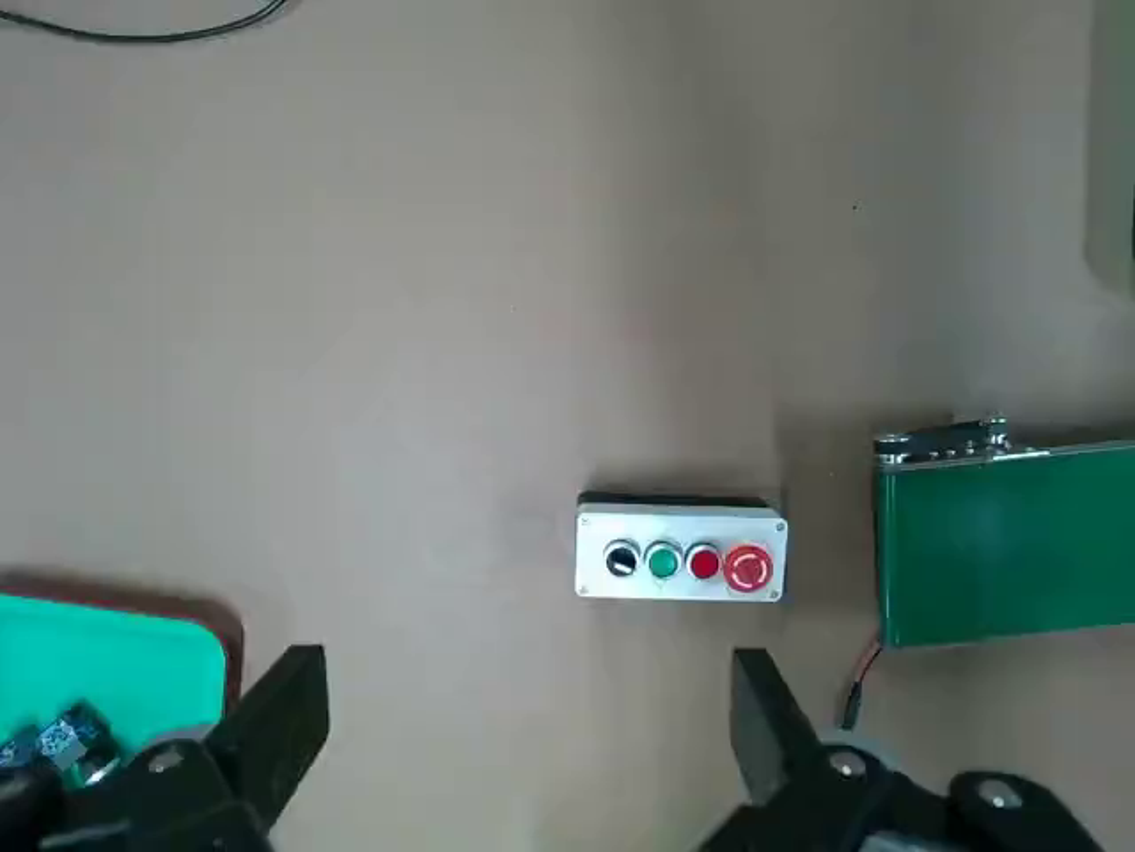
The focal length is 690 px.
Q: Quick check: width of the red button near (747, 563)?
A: 1.4 inches
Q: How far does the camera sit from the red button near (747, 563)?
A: 21.2 inches
